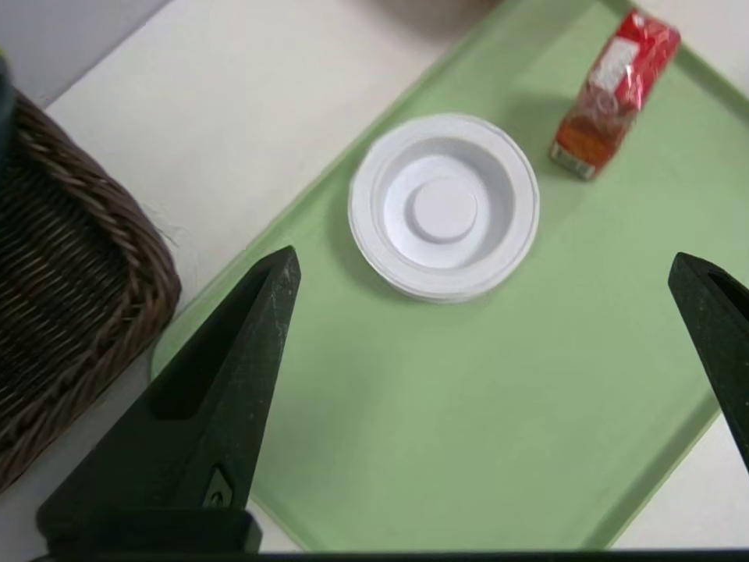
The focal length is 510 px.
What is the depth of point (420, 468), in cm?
29.3
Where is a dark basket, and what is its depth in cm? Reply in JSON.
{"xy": [65, 307], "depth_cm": 29.2}
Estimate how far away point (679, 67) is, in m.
0.334
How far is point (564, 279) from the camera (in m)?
0.311
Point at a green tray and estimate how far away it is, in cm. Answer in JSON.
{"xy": [488, 420], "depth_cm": 29.8}
